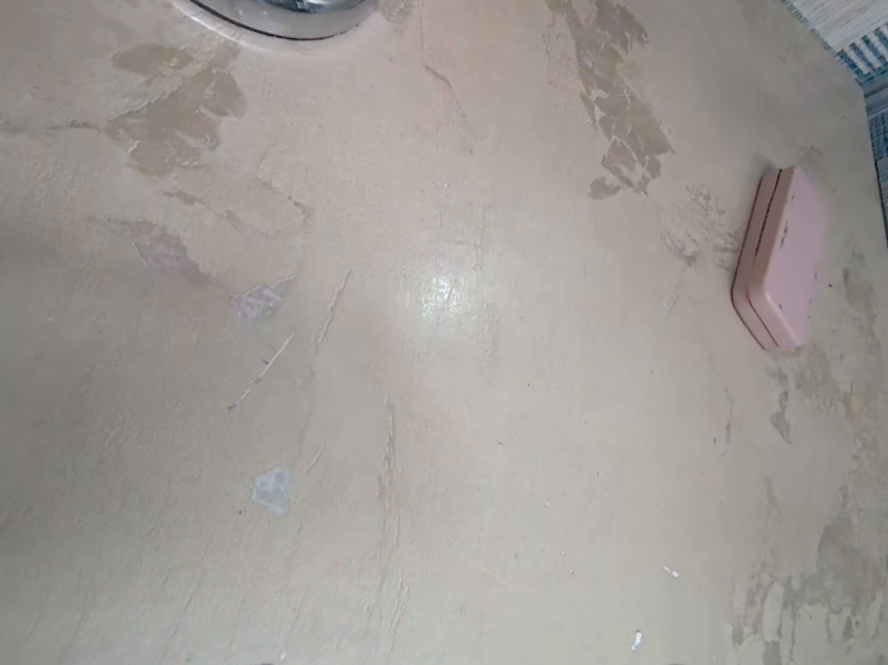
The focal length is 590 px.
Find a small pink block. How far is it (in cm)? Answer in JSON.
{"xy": [785, 247], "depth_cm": 47.0}
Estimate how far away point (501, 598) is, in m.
0.282
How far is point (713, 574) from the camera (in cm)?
38.8
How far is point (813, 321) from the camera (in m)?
0.553
